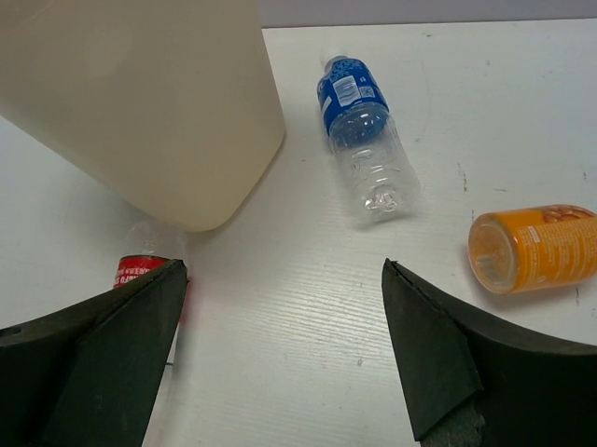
Operator: Tell me the distance from the viewpoint to the orange bottle at [536, 247].
Robot: ~249 millimeters.
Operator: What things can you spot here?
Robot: Three bottles, a large beige object, a pale tabletop and two dark gripper fingers
Operator: Next, the distance between the point at [270, 287] and the point at [78, 209].
Robot: ~267 millimeters.
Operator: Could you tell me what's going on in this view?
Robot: Two dark gripper fingers reach in over a pale tabletop with a few plastic bottles lying on it. A big, smooth beige object with a rounded edge fills the upper left and partly hides one of the bottles. Nothing appears to be held between the fingers.
Operator: How far does the camera sit from the blue-labelled bottle at [367, 141]?
Robot: ~370 millimeters.
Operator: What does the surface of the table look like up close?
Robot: It is whitish with a faint wood-like grain and a few small dark scuffs.
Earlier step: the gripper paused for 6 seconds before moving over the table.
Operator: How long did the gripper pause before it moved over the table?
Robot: 6 seconds
